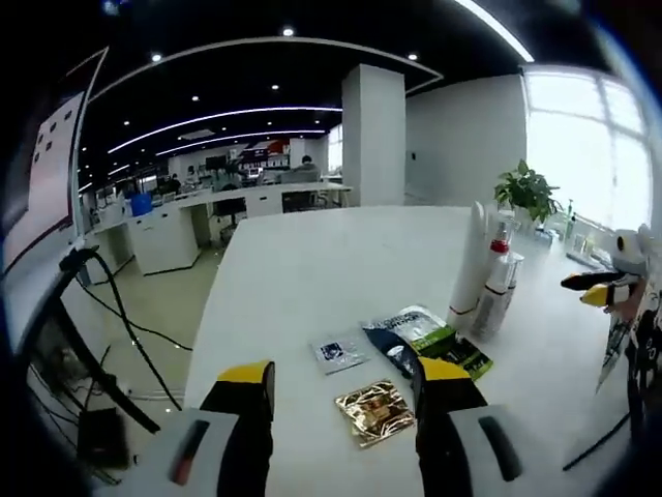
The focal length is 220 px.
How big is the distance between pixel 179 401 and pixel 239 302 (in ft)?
3.252

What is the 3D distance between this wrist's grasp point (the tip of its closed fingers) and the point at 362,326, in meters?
0.171

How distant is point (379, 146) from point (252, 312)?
8.873 ft

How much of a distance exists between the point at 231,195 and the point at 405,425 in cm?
251.5

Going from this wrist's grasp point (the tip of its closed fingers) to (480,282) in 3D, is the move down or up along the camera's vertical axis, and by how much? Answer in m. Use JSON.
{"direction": "up", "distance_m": 0.025}

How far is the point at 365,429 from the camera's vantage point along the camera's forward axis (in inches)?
6.09

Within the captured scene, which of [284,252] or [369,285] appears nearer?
[369,285]

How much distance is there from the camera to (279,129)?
4486mm

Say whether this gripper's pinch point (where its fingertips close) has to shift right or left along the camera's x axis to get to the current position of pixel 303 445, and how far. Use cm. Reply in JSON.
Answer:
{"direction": "left", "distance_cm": 3.0}

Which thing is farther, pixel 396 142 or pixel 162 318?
pixel 396 142

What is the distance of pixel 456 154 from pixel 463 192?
525mm

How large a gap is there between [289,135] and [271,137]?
1.429 ft

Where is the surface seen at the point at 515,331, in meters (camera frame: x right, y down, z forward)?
(0.273, 0.109, 0.247)

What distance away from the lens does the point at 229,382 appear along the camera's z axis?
0.252 ft

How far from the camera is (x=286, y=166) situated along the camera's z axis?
4.533 meters

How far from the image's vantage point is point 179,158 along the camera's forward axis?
12.386 ft

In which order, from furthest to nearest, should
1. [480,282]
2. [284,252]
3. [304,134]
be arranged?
1. [304,134]
2. [284,252]
3. [480,282]

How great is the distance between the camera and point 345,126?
2.677 meters

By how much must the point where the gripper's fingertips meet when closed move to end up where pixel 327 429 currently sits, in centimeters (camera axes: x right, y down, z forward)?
(-1.0, 10.1, 3.2)

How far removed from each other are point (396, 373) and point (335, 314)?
5.21 inches

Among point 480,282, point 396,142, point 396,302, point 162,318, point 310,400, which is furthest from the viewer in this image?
point 396,142

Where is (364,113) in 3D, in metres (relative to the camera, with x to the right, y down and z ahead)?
(0.292, -1.824, 2.232)

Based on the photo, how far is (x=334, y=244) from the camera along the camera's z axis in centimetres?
59.4

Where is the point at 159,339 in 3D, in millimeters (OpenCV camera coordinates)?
(-1277, 544, 1073)

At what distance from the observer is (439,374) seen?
0.086 m

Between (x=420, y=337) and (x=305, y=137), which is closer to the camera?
(x=420, y=337)

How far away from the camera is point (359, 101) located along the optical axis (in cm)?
219.9
